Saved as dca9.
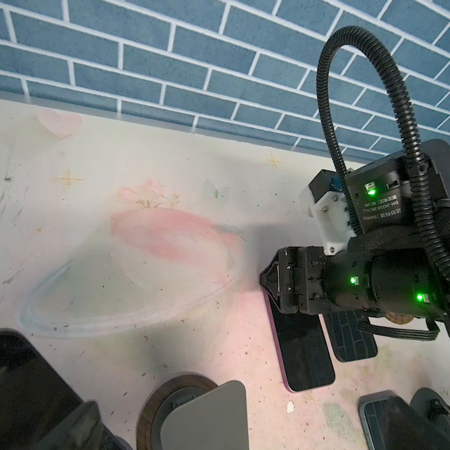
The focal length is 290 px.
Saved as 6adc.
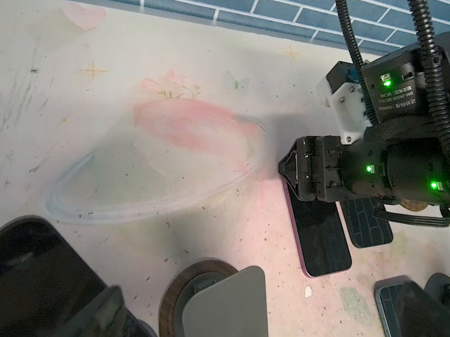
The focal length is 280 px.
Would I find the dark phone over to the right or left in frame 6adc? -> right
